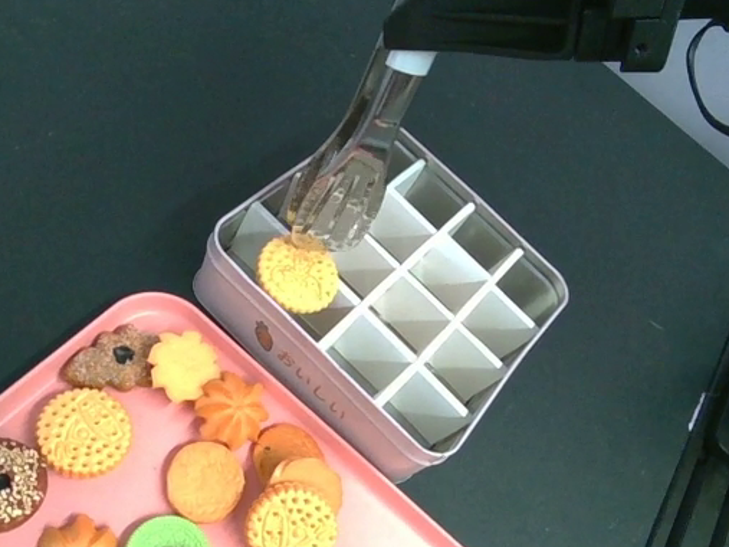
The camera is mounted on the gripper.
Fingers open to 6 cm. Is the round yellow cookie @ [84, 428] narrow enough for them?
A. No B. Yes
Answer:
B.
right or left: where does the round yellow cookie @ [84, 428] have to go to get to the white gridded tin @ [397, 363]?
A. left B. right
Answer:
B.
